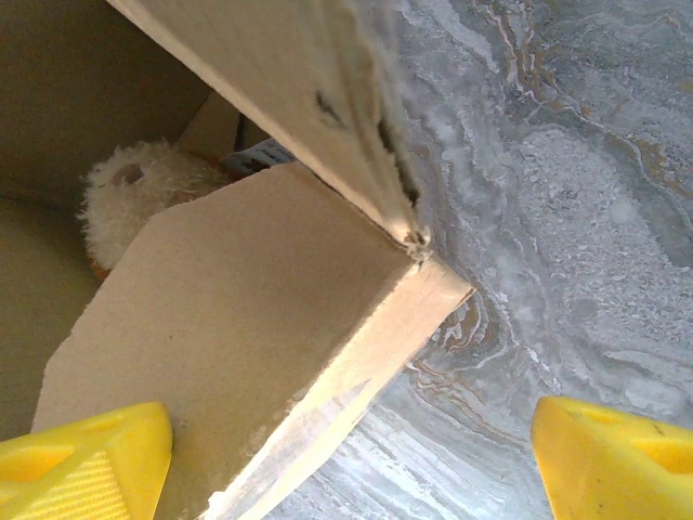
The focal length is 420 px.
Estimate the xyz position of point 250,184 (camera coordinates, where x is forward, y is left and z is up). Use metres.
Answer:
(0.097, 0.022, 0.017)

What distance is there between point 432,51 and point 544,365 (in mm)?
199

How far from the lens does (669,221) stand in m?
0.214

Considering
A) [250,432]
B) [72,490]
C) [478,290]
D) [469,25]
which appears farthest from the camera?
[469,25]

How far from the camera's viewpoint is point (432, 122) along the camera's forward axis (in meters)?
0.259

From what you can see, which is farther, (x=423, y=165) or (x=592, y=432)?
(x=423, y=165)

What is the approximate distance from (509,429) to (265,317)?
0.608 ft

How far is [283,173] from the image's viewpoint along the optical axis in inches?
3.72

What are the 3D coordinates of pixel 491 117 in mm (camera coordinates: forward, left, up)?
(249, -85, 84)

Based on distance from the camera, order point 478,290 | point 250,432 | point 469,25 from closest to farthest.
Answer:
point 250,432, point 478,290, point 469,25

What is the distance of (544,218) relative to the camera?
0.232 m

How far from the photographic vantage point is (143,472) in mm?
79

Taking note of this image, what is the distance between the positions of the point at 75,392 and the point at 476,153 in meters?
0.224

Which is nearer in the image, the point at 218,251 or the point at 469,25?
the point at 218,251

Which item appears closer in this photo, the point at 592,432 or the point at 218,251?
the point at 592,432

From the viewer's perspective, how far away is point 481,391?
22.8cm

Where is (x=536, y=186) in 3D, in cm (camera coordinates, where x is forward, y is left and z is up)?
(23.5, -10.5, 4.1)

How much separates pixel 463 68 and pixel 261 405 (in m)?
0.245

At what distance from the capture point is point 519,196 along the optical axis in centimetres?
23.7

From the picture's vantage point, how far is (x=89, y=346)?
109 millimetres

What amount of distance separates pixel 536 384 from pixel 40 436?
0.706ft

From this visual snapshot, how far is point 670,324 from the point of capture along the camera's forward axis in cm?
20.7
